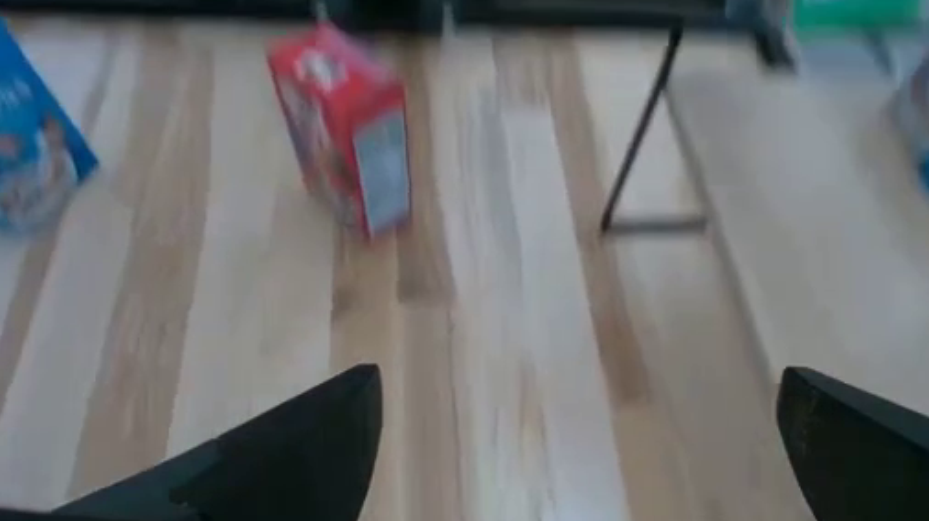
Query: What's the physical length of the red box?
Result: Best guess, 13.6 centimetres.
